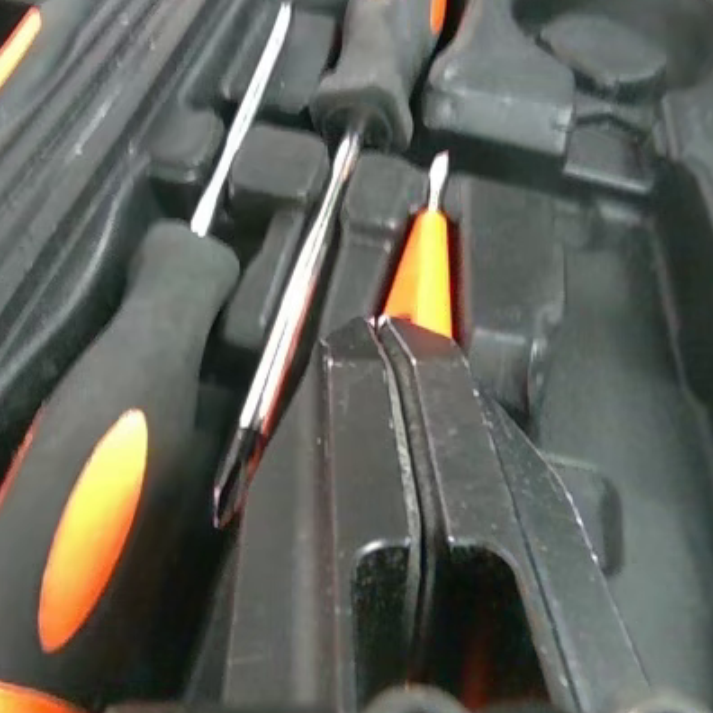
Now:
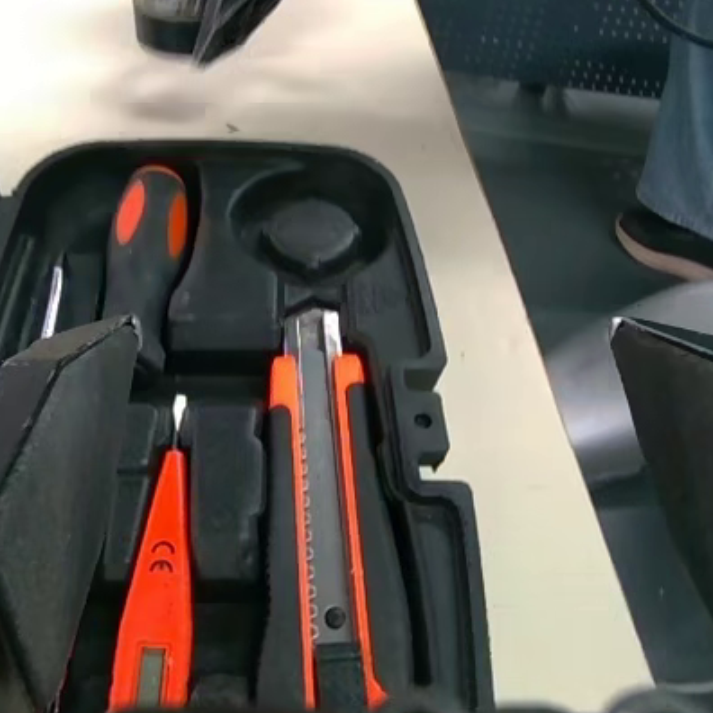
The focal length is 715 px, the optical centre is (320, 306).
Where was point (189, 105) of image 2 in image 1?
out of view
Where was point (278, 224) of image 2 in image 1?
[563, 32]
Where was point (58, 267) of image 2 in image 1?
[285, 9]
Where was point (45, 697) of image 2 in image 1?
on the gripper
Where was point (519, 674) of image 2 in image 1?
out of view
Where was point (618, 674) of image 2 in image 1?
out of view
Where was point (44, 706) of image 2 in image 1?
on the gripper
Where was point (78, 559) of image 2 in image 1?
on the gripper
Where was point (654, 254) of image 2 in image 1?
out of view
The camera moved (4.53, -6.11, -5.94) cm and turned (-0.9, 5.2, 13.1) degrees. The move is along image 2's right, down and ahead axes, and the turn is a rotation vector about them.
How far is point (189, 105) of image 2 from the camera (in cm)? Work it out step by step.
Same point in image 1: out of view, so can't triangulate
Estimated depth ≈ 32.4 cm
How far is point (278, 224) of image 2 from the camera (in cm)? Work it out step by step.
Same point in image 1: (563, 32)
Lens distortion: small
Without the rotation = (563, 32) rotated by (0.9, -5.2, -13.1) degrees = (427, -15)
Parallax in y = -15 - 224 = -239 px
Pixels from centre = -15 - 306 = -321 px
Depth = (focal length · move down - pixels from centre · move ahead) / parallax = (715 · (-6.11) - (-321) · (-5.94)) / (-239) = (-4368.65 - 1906.74) / (-239) = -6275.39 / (-239) = 26.3 cm
